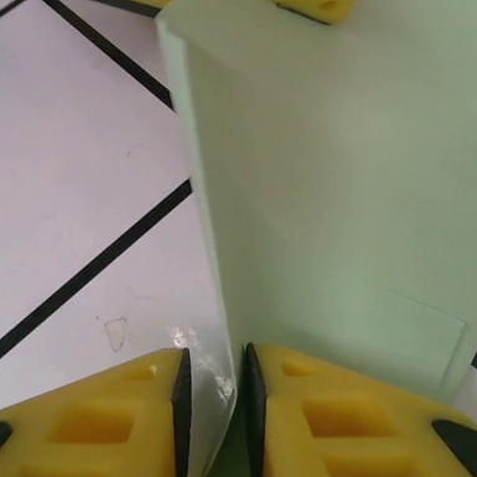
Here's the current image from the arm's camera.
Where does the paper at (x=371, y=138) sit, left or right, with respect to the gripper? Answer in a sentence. Relative to the gripper, the paper at (x=371, y=138) is on the right.
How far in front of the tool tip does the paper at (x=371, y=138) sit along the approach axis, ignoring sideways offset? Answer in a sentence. Measured along the approach axis, the fingertips are short of the paper at (x=371, y=138) by 4.5 centimeters.
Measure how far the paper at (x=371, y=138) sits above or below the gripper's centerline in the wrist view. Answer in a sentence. In the gripper's frame, the paper at (x=371, y=138) sits relative to its pointing line, up or down, at 3.1 centimeters up.
